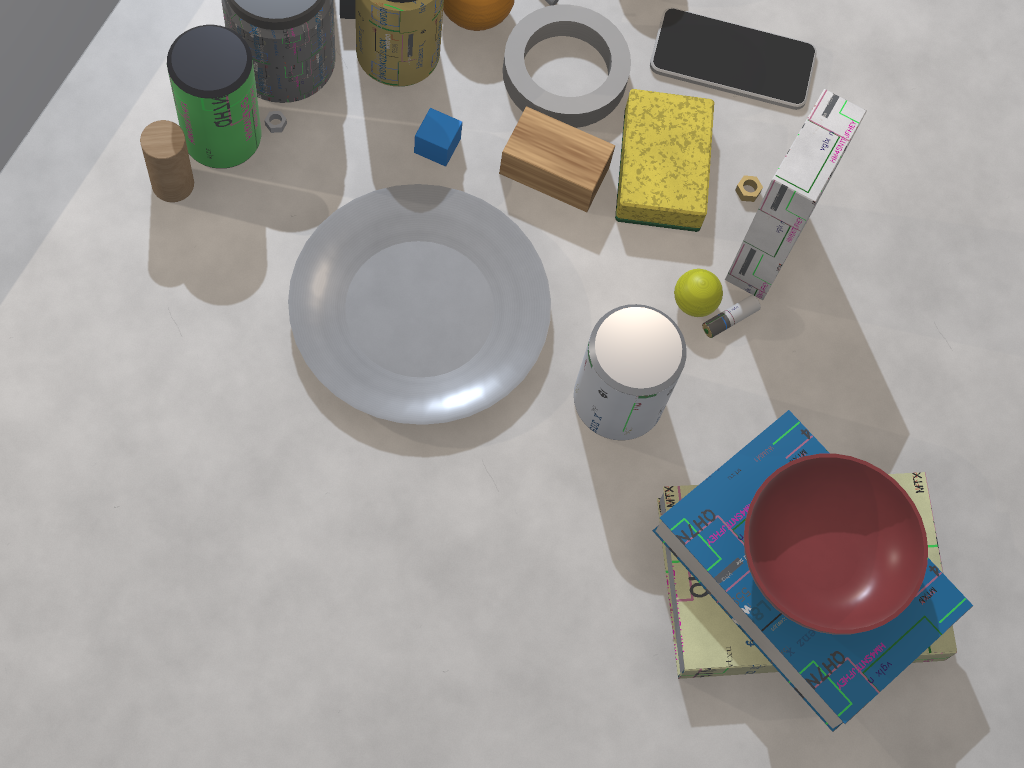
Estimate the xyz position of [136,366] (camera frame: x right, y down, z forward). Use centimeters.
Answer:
(-29.9, -1.4, 132.9)

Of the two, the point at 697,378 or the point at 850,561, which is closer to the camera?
the point at 850,561

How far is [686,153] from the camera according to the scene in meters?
1.40

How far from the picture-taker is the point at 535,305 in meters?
1.36

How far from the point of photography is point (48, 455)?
129.7 centimetres

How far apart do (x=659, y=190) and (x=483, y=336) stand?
0.630 ft

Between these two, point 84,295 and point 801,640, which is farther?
point 84,295

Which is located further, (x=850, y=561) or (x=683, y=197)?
(x=683, y=197)

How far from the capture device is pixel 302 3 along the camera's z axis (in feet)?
4.32

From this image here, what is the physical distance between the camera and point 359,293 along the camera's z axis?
136.3 cm

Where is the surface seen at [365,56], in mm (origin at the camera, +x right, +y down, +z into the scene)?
(-124, -277, 1412)

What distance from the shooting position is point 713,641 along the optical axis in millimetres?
1254

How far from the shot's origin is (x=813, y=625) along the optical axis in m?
1.18

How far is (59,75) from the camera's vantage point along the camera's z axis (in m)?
1.78

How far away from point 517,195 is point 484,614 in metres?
0.36

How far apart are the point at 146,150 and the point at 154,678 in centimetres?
41.0

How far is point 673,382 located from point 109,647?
465 mm

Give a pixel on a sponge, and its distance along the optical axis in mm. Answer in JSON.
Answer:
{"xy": [665, 160], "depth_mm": 1396}

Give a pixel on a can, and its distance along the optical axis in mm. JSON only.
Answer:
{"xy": [629, 371], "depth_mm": 1242}
